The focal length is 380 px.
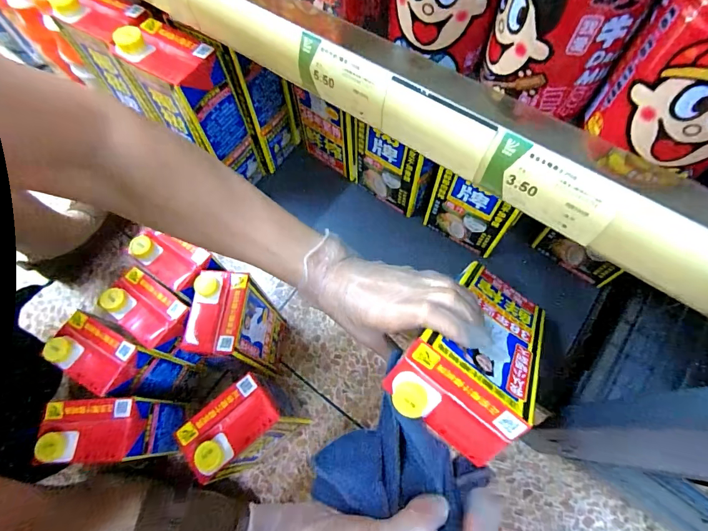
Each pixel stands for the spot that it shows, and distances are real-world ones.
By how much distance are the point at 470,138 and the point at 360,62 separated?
8.2 cm

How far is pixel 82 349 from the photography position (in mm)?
407

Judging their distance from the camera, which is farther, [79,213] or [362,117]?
[79,213]

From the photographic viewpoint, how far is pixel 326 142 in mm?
495

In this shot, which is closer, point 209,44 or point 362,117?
point 362,117

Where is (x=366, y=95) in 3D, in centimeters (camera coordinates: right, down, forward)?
(0.8, -10.8, 24.3)

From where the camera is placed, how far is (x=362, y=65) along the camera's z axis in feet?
0.765

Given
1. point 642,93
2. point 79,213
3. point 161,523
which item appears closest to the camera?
point 642,93

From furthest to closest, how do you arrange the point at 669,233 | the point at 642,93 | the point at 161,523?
1. the point at 161,523
2. the point at 669,233
3. the point at 642,93

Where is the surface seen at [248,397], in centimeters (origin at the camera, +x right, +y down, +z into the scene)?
(-10.6, 13.3, 38.6)

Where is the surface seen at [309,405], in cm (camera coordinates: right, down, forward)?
(-6.5, 20.4, 55.9)

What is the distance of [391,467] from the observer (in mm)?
273

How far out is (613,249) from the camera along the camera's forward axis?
20.9 cm

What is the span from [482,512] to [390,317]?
0.141 meters

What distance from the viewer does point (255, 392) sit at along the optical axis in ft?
1.271

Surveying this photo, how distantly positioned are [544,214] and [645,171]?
49 millimetres

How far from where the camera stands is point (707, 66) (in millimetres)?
143

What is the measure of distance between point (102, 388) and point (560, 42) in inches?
18.52

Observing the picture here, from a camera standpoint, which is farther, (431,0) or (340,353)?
(340,353)

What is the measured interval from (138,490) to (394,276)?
0.451 m

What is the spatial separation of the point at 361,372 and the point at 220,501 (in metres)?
0.247

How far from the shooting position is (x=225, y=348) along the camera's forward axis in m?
0.398

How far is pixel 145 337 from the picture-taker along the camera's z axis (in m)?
0.410
